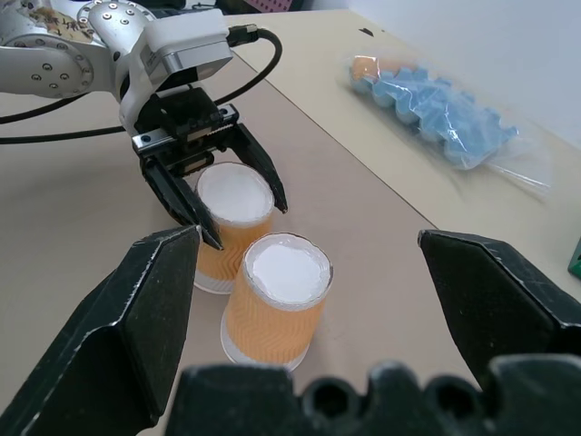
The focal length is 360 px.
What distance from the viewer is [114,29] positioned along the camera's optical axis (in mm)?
243

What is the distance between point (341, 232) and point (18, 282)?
263mm

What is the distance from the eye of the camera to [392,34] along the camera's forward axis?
30.74 inches

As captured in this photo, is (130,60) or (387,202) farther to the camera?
(387,202)

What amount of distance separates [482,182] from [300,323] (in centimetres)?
36.7

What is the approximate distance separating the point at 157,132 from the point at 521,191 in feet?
1.502

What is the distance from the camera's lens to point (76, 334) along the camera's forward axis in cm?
5.5

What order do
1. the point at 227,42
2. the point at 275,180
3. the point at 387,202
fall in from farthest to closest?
the point at 387,202 > the point at 275,180 > the point at 227,42

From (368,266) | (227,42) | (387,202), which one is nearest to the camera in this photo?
(227,42)

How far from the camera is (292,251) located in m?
0.220

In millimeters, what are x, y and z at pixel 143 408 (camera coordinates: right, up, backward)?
(-27, -35, -65)

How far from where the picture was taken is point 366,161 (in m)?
0.444

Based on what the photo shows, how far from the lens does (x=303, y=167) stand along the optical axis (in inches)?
16.06

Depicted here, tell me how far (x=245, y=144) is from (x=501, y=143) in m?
0.386

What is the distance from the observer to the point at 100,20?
0.244 meters

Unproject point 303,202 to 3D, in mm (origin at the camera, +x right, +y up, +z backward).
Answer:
(13, 14, -367)

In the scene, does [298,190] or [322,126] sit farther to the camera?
[322,126]

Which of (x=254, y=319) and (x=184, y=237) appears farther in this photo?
(x=254, y=319)

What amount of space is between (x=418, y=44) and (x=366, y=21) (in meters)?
0.144

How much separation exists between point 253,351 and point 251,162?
5.40 inches

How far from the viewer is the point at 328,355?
0.858 feet

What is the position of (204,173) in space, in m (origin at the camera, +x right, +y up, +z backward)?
(-0.059, 0.029, -0.243)

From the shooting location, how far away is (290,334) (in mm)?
218
